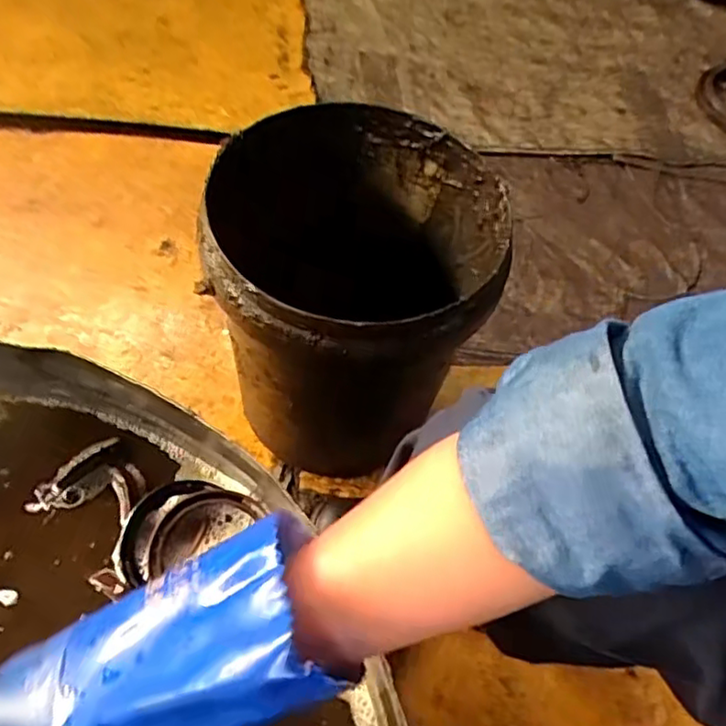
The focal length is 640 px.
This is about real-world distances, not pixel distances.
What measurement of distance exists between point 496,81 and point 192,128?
1.694ft

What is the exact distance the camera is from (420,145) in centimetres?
67.2

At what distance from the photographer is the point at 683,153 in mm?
1044

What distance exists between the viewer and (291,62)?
1189mm

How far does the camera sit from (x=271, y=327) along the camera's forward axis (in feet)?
1.797

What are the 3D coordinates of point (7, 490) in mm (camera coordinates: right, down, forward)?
(-251, 90, 453)

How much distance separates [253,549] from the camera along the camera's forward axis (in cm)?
28.0

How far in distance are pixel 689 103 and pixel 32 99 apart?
116.9cm

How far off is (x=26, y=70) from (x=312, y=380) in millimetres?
1012

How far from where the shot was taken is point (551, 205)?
979 millimetres

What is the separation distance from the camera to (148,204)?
40.68 inches

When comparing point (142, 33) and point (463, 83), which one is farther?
point (142, 33)

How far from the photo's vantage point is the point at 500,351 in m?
0.879

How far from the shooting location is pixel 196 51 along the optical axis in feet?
4.130

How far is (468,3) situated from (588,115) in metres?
0.341

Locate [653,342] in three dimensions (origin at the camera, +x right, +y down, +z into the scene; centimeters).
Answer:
(11.6, -0.8, 25.6)

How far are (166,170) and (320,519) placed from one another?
65.5 cm

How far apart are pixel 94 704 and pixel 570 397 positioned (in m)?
0.230

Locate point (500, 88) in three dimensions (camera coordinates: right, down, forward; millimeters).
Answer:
(228, -454, 1061)

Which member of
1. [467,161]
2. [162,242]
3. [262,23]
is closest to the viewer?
[467,161]

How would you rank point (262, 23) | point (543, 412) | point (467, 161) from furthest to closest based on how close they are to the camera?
point (262, 23), point (467, 161), point (543, 412)

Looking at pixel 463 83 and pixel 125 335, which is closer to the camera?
pixel 125 335

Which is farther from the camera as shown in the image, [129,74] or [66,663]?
[129,74]
